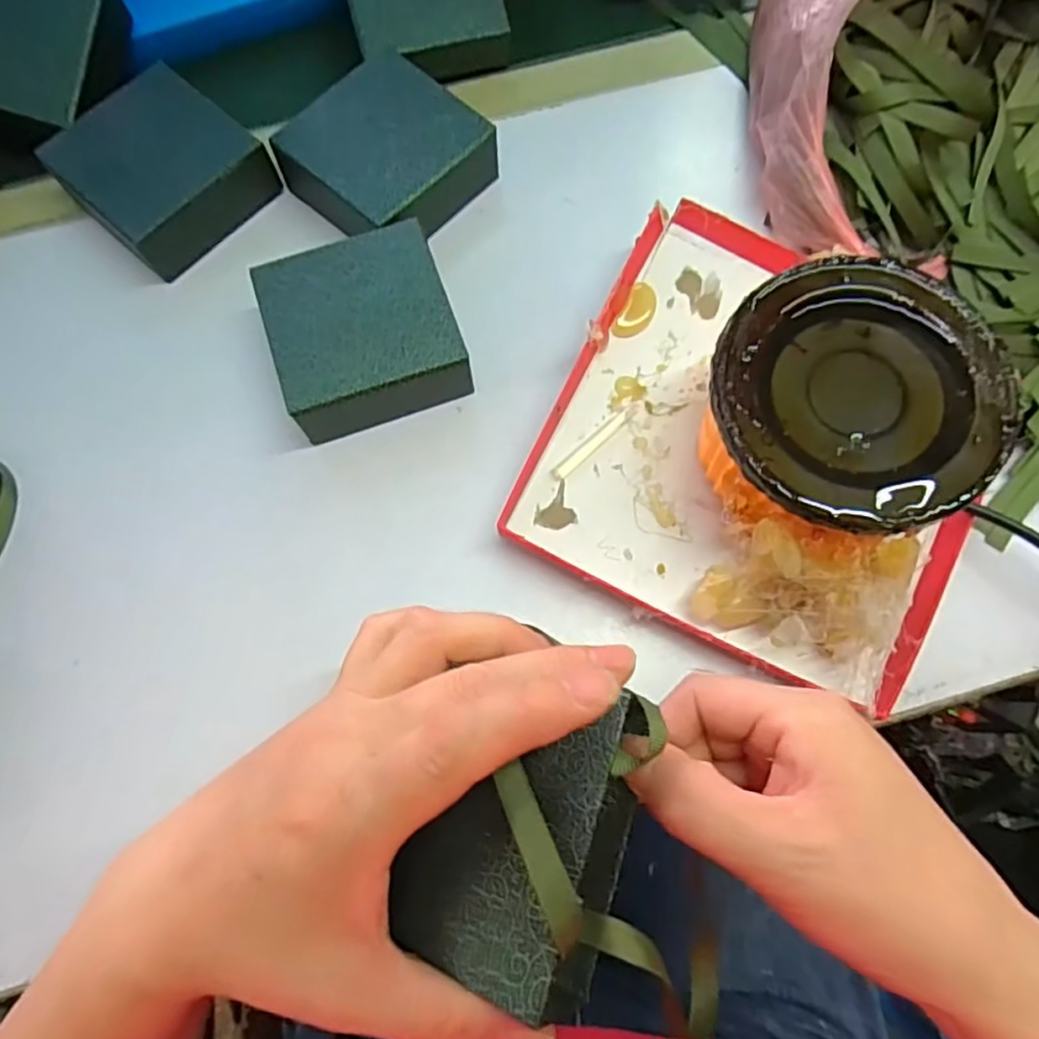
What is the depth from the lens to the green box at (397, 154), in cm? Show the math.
Edge pixels: (319, 214), (454, 96)
Physical size across the line of sight ≈ 10.3 cm
Size in the image = √((454 - 319)² + (214 - 96)²) = 179 px
Focal length ≈ 660 px
Depth = focal length × physical size / size in the image = 660 × 10.3 / 179 = 38.0 cm
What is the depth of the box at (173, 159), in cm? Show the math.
Edge pixels: (105, 98), (222, 241)
Physical size across the line of sight ≈ 10.7 cm
Size in the image = √((222 - 105)² + (241 - 98)²) = 185 px
Depth = focal length × physical size / size in the image = 660 × 10.7 / 185 = 38.2 cm
